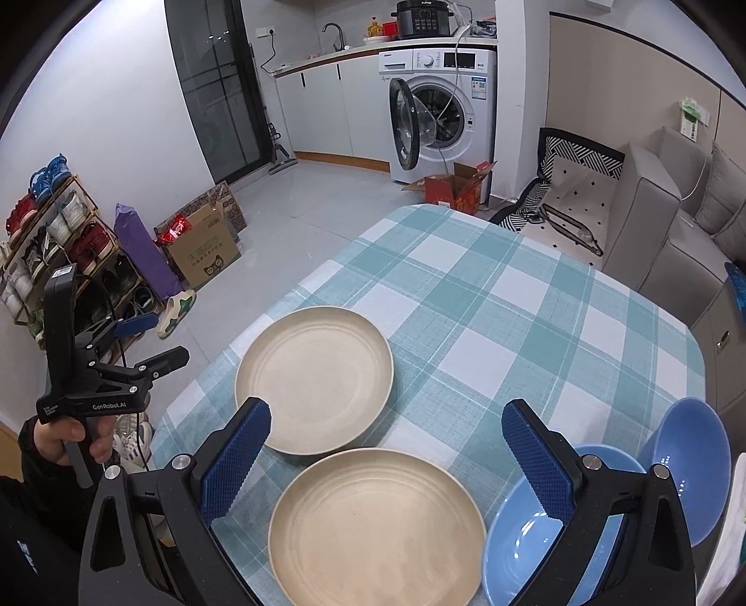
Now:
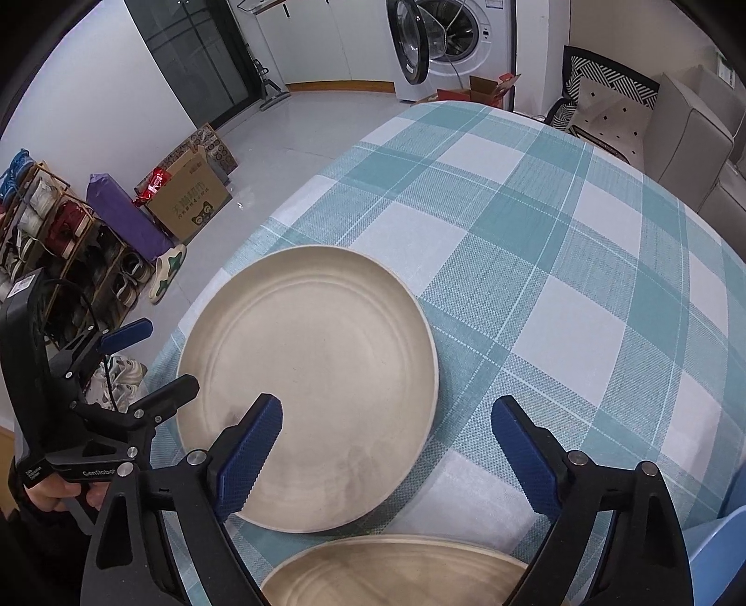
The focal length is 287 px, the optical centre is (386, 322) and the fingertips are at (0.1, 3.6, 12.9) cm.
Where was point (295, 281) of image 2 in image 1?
[315, 326]
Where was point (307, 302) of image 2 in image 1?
[323, 337]
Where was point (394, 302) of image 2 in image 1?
[374, 339]
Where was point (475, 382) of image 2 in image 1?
[415, 383]
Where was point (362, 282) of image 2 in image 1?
[356, 328]
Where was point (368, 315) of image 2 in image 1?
[359, 346]
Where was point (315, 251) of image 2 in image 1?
[329, 309]
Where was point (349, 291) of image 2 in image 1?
[348, 333]
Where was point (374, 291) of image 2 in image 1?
[363, 333]
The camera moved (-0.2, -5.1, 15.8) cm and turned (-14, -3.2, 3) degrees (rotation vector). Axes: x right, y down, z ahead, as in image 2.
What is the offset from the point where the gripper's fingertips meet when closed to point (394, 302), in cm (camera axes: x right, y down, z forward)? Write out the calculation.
In image 1: (374, 339)
Lens distortion: small
Corrected for the turn = (374, 339) rotated by (14, 3.2, -3) degrees = (389, 268)
Shift in y = 268 - 302 = -34 px
Pixels from centre = 268 - 322 = -54 px
Depth = (focal length × move down - pixels from centre × move ahead) / shift = (287 × (-5.1) - (-54) × 15.8) / (-34) = (-1463.7 - (-853.2)) / (-34) = -610.5 / (-34) = 18.0 cm
Right of the camera = (x - centre x) × depth / focal length = (394 - 386) × 18.0 / 287 = 0.5 cm
Down from the camera = (y - centre y) × depth / focal length = (302 - 322) × 18.0 / 287 = -1.3 cm
From the fingertips = (right, down, depth) - fingertips = (0.5, -1.3, 18.0) - (0.1, 3.6, 12.9) = (0.4, -4.9, 5.1) cm
Between the fingers? no
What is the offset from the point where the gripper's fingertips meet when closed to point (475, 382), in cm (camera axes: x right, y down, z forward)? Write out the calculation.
In image 1: (415, 383)
Lens distortion: small
Corrected for the turn = (415, 383) rotated by (14, 3.2, -3) degrees = (432, 310)
Shift in y = 310 - 382 = -72 px
Pixels from centre = 310 - 322 = -12 px
Depth = (focal length × move down - pixels from centre × move ahead) / shift = (287 × (-5.1) - (-12) × 15.8) / (-72) = (-1463.7 - (-189.6)) / (-72) = -1274.1 / (-72) = 17.7 cm
Right of the camera ≈ 5.7 cm
Down from the camera ≈ 3.9 cm
From the fingertips = (right, down, depth) - fingertips = (5.7, 3.9, 17.7) - (0.1, 3.6, 12.9) = (5.6, 0.3, 4.8) cm
Between the fingers? no
